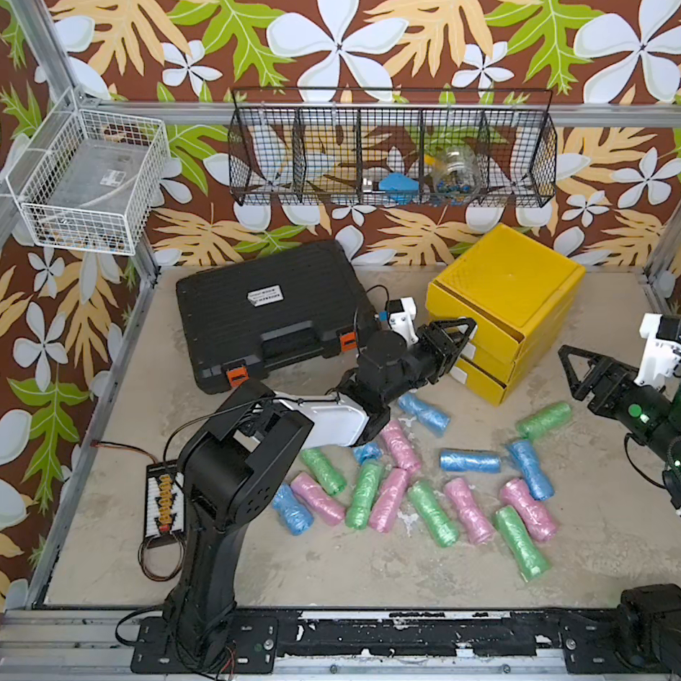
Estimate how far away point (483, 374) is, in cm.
96.7
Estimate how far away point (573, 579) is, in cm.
81.9
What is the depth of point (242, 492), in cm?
51.7
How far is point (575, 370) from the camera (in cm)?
68.4
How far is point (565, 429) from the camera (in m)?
0.979
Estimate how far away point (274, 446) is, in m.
0.534
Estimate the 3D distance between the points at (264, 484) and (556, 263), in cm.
65.5
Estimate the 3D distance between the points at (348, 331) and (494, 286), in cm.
30.0
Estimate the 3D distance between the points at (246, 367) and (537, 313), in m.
0.530
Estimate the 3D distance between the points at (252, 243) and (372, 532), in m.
0.695
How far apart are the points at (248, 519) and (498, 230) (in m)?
0.691
